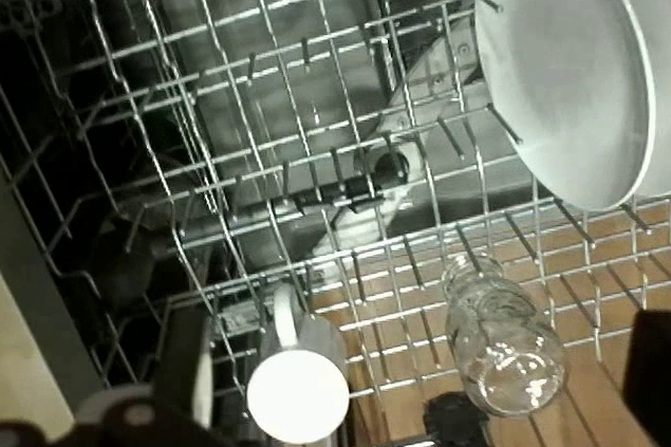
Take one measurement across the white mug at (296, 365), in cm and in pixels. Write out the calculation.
True size ≈ 7.1 cm
Endpoints: (260, 355), (345, 380)
Size in the image = √((345 - 260)² + (380 - 355)²) = 89 px
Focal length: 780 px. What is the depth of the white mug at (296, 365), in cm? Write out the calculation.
Distance from the camera = focal length × true size / size in the image = 780 × 7.1 / 89 = 62.2 cm
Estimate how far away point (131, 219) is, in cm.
64.9
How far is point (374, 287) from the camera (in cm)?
70.4
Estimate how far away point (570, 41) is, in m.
0.494
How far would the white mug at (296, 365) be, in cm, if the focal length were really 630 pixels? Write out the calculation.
Distance from the camera = focal length × true size / size in the image = 630 × 7.1 / 89 = 50.3 cm
